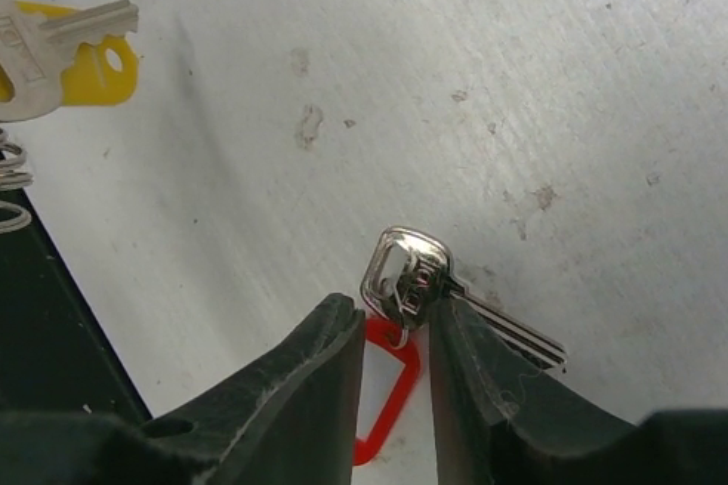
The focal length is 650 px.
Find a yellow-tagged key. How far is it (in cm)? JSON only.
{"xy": [34, 58], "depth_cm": 14.1}
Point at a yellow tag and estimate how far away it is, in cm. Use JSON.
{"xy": [99, 85], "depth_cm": 15.9}
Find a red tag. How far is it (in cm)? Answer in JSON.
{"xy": [382, 333], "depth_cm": 16.7}
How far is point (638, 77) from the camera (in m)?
0.13
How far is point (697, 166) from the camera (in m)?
0.13
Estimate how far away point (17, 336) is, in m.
0.23
